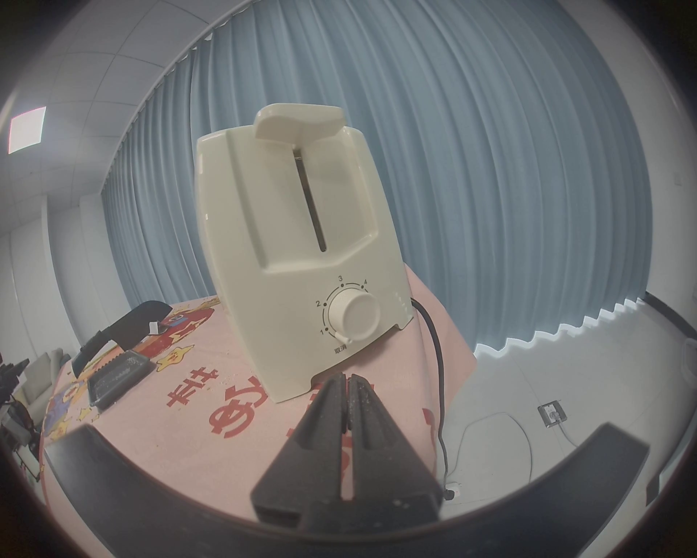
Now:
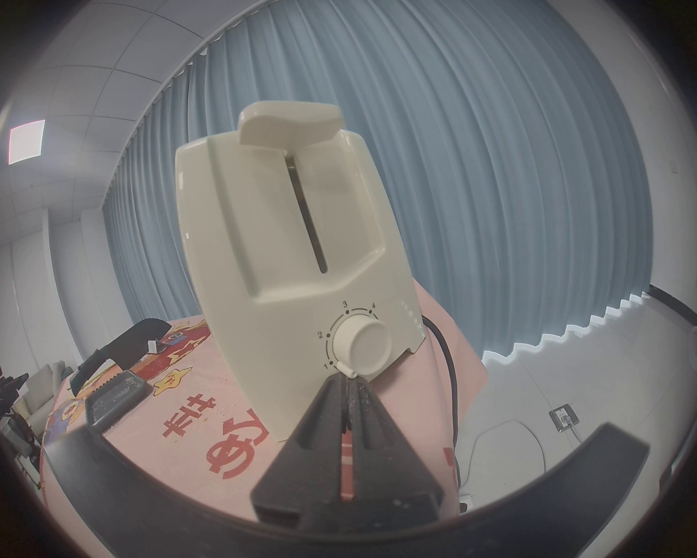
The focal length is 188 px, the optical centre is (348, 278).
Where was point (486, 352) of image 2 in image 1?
[478, 345]
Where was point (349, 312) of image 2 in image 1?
[343, 285]
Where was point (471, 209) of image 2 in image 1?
[470, 204]
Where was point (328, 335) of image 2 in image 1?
[325, 304]
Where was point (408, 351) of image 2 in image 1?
[396, 327]
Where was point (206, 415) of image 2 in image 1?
[209, 385]
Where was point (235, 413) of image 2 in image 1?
[236, 382]
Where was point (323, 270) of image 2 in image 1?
[323, 249]
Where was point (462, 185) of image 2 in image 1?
[463, 180]
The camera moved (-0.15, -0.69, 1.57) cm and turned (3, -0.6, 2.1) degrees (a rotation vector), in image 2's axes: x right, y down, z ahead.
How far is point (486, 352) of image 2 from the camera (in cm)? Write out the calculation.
In image 1: (478, 345)
Lens distortion: too large to triangulate
Depth by eye ≈ 91.5 cm
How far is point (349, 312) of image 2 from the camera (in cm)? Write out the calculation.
In image 1: (343, 285)
Lens distortion: small
Corrected for the turn = (343, 285) rotated by (-3, 0.6, -2.1) degrees = (345, 295)
Disparity in y = 295 - 312 = -17 px
Pixels from centre = 295 - 278 = 17 px
Depth = (focal length · move down - pixels from centre · move ahead) / disparity = (188 · (-0.69) - 17 · 1.57) / (-17) = (-129.72 - 26.69) / (-17) = -156.41 / (-17) = 9.2 cm
